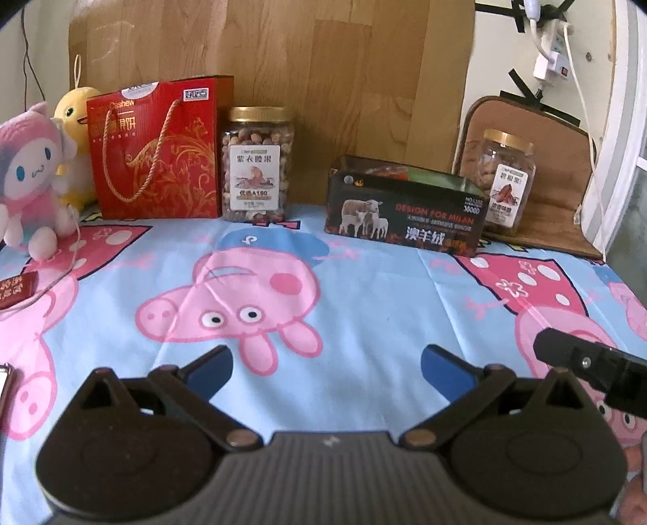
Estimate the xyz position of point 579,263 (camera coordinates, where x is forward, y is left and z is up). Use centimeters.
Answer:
(39.2, -43.3, 2.4)

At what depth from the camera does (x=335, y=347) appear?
0.717 feet

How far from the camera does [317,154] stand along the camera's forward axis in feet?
1.55

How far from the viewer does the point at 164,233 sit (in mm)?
334

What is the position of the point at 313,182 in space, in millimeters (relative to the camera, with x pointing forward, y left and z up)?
(479, 29, 157)

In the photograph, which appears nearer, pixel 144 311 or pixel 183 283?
pixel 144 311

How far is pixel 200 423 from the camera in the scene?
6.2 cm

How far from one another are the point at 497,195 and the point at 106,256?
54.6 cm

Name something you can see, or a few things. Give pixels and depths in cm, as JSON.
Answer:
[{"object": "brown mat", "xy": [566, 162], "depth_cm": 45.5}, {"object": "cartoon-pig cloth", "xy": [364, 291], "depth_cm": 27.9}]

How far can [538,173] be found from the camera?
1.557ft

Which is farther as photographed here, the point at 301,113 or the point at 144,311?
the point at 301,113

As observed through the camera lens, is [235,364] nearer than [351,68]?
Yes

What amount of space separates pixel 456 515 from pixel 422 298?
0.25 m

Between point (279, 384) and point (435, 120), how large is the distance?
47.5 cm

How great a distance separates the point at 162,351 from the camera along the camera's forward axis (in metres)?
0.19

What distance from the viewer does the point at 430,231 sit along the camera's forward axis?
352 mm

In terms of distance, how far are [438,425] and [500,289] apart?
29.2 centimetres

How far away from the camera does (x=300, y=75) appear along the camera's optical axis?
0.39 metres
